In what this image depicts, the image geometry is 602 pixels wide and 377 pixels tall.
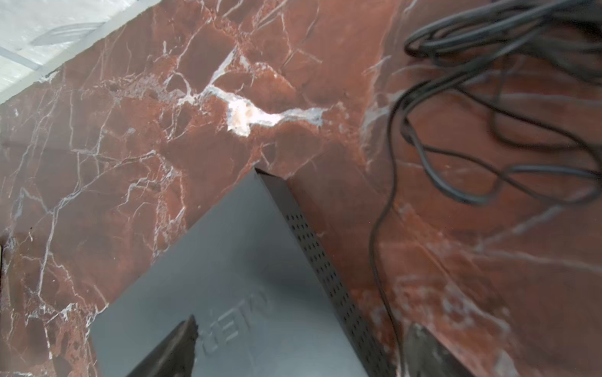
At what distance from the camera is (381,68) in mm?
123

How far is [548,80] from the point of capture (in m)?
0.10

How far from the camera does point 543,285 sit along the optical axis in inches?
3.74

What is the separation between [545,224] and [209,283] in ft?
0.46

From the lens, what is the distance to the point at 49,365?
9.27 inches

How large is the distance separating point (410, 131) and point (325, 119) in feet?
0.14

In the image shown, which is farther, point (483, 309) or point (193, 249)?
point (193, 249)

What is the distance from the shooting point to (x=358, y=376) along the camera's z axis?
0.10 meters

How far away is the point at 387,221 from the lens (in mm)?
118

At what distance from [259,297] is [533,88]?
5.28 inches

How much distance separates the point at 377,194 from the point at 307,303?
0.179 ft

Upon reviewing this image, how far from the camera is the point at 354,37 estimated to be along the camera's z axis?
0.422ft

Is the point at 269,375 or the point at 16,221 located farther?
the point at 16,221

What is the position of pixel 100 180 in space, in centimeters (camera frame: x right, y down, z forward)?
(-16.9, -0.6, 21.5)

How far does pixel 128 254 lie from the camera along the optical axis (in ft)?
0.64

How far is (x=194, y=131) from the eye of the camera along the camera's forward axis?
0.564 feet

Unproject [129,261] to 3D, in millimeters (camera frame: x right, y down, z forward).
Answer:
(-129, 51, 194)

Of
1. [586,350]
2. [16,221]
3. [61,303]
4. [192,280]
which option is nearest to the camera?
[586,350]

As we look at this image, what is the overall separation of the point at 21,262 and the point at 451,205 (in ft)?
1.31

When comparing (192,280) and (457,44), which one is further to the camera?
(192,280)

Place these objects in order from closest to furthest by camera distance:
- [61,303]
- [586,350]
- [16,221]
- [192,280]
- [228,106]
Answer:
[586,350]
[192,280]
[228,106]
[61,303]
[16,221]

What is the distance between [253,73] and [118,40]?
14.8cm

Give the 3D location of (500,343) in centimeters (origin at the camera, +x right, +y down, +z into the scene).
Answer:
(7.5, 5.5, 9.9)
